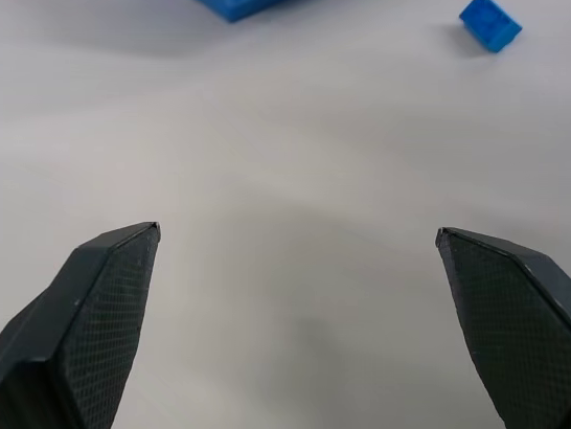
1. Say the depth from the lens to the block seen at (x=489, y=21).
21.3 centimetres
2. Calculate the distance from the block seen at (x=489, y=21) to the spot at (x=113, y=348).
23.2 centimetres
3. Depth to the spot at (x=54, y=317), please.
5.9 centimetres
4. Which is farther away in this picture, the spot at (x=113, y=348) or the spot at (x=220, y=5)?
the spot at (x=220, y=5)
